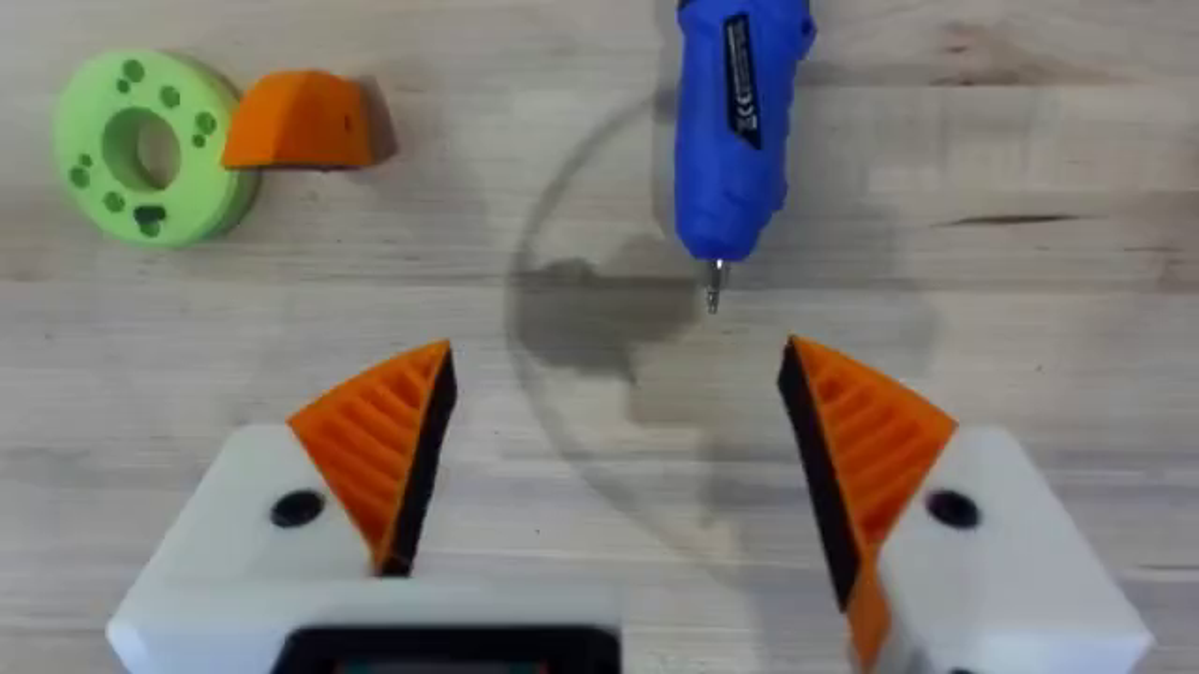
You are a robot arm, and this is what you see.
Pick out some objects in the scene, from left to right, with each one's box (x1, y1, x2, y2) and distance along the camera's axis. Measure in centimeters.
green plastic ring: [54, 51, 257, 247]; 30.9 cm
orange plastic part: [221, 69, 373, 170]; 26.5 cm
blue electric screwdriver: [674, 0, 815, 313]; 26.4 cm

